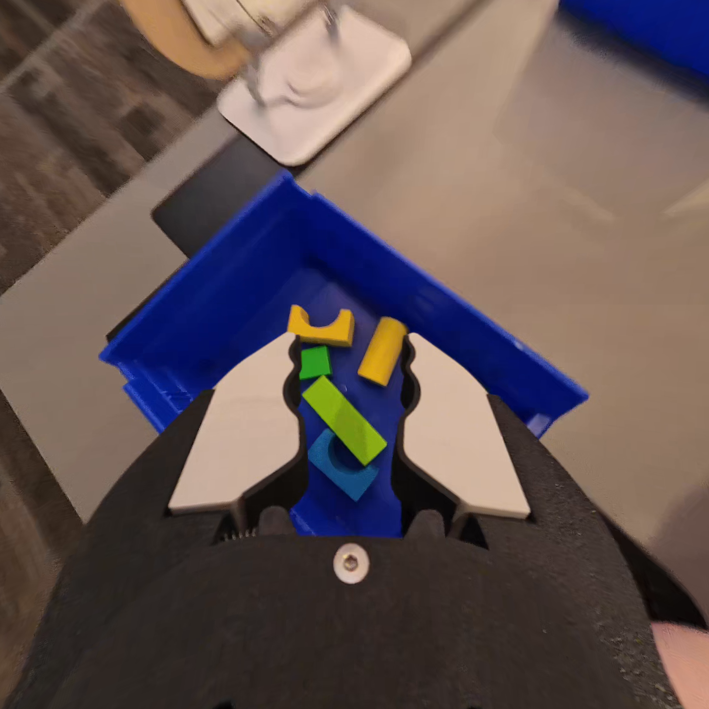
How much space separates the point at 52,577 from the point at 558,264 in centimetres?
172.6

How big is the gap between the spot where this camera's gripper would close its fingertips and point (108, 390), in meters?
0.345

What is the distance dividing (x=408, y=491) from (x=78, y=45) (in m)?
2.745

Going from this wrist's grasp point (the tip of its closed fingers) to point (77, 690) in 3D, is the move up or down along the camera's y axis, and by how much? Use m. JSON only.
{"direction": "down", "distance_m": 0.050}

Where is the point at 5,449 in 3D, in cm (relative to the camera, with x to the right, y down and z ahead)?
(-138.4, 37.6, 118.0)

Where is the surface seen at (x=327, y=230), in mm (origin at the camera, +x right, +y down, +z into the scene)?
(-24, -111, 268)

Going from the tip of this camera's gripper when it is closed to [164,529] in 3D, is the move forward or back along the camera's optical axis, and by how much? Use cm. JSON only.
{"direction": "back", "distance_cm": 8.7}

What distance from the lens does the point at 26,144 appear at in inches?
59.33

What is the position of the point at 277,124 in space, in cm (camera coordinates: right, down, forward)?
(-9.9, -29.5, 38.2)

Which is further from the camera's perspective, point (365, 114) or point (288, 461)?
point (365, 114)

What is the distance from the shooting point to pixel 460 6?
389 millimetres

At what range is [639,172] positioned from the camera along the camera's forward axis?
0.311 m

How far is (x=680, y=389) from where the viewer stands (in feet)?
0.871

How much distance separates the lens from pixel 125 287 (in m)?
0.365

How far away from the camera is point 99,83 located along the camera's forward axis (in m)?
1.521

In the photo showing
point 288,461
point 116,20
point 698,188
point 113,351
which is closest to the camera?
point 288,461

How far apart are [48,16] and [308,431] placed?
2.975 meters

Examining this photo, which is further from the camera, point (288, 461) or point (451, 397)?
point (451, 397)

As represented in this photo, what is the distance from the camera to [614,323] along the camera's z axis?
0.284 m

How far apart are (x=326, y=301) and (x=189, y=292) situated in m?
0.132

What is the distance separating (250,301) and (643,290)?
38.9cm

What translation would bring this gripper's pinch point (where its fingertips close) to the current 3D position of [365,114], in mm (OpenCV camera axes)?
(15, -294, 229)

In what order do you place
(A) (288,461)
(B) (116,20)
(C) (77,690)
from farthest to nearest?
(B) (116,20), (A) (288,461), (C) (77,690)

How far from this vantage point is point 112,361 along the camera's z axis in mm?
236

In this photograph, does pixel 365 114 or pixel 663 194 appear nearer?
pixel 663 194

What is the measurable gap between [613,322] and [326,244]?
28.5 cm

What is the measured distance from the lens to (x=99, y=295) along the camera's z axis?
0.368 metres
